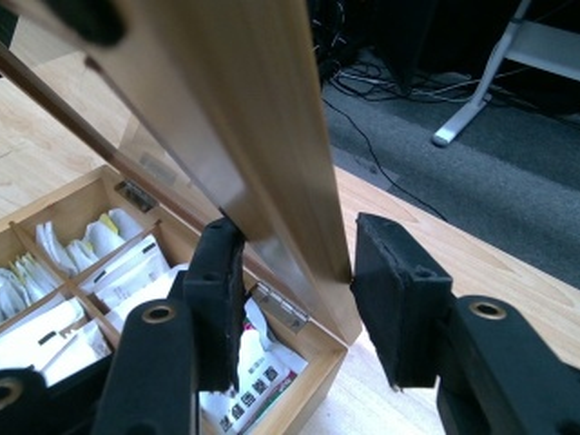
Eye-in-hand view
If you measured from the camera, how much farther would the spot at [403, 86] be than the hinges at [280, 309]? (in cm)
About 143.6 cm
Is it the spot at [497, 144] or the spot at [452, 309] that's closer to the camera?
The spot at [452, 309]
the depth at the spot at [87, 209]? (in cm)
About 29.5 cm
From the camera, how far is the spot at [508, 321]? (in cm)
About 6.6 cm
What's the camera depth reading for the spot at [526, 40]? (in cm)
About 158.1 cm
